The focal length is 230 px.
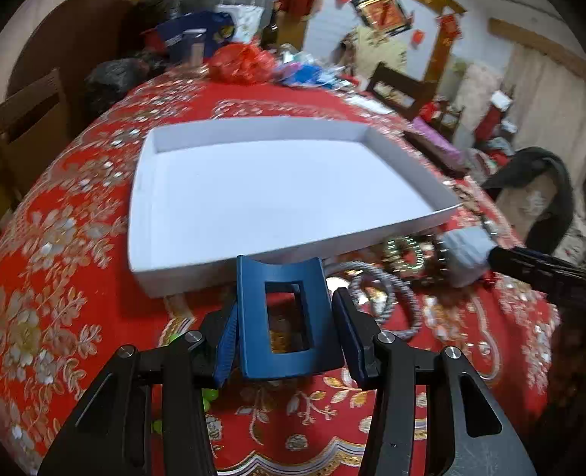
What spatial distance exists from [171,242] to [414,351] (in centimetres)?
17.0

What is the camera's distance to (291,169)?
257 mm

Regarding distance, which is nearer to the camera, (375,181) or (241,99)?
(375,181)

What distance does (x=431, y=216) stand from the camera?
20.3 centimetres

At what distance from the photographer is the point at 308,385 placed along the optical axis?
116mm

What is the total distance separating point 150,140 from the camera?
0.214 metres

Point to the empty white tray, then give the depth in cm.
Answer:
(200, 270), 12.6 cm

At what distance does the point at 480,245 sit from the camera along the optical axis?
0.166m

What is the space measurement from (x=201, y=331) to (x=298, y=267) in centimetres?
6.5

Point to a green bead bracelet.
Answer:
(208,394)

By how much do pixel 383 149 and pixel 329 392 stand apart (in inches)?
13.62

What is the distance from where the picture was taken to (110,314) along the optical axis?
11.4 cm

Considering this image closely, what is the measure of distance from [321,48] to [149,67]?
7.340 ft

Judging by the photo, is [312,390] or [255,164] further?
[255,164]

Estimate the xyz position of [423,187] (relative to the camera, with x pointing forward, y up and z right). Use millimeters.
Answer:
(287, 71, 182)

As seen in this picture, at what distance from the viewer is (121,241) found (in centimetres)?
15.4

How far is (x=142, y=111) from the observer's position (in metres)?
0.348

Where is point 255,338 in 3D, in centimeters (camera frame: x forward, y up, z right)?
(9.2, -4.3, -1.6)

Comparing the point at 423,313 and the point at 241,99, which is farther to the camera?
the point at 241,99
